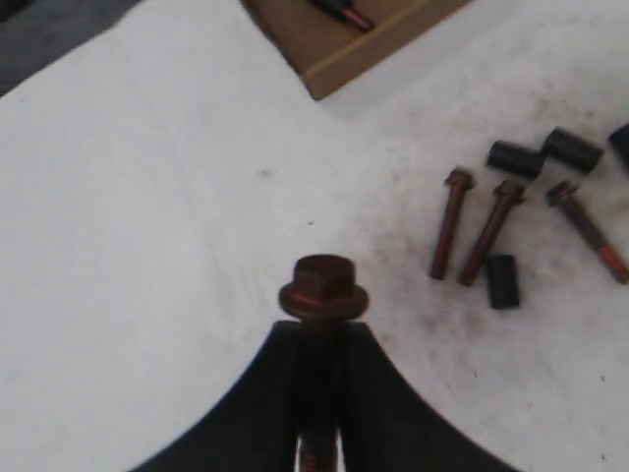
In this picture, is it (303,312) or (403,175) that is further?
(403,175)

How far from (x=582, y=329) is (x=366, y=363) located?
0.878 ft

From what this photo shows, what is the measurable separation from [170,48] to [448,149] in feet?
0.784

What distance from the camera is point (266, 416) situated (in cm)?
7.3

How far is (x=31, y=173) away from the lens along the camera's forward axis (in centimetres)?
40.5

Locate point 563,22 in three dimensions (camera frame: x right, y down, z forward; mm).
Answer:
(172, -134, 340)

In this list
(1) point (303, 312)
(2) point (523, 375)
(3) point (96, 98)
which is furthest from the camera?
(3) point (96, 98)

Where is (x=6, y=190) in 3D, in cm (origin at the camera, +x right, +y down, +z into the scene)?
(-25.7, -2.0, 40.7)

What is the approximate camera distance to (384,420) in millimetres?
73

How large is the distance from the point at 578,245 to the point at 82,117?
38.7 centimetres

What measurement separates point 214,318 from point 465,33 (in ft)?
0.896

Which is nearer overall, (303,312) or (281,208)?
(303,312)

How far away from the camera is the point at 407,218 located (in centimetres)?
33.8

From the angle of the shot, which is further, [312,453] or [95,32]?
[95,32]

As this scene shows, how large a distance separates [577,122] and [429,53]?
0.364ft

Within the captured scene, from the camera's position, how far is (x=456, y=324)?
12.51 inches

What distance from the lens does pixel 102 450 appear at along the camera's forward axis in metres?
0.341

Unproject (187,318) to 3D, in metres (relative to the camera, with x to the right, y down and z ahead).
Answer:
(-0.093, 0.075, 0.352)

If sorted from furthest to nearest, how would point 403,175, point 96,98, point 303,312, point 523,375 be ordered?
point 96,98 → point 403,175 → point 523,375 → point 303,312

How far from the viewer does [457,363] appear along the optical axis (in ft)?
1.026

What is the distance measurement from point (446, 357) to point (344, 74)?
206 millimetres

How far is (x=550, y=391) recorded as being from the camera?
0.300 m

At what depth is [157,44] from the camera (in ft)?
1.326
